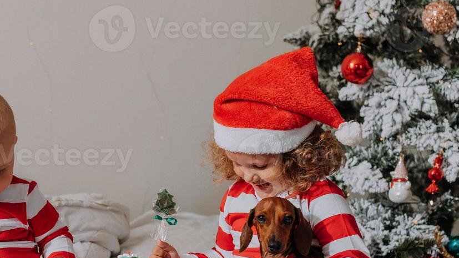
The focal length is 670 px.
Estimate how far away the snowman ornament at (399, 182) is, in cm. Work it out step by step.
Edges: (400, 155), (406, 202)
Real size ≈ 13.7 cm
Apparent size = √((406 - 400)² + (202 - 155)²) = 47 px
Distance from the camera = focal length · real size / apparent size = 670 · 13.7 / 47 = 195.3 cm
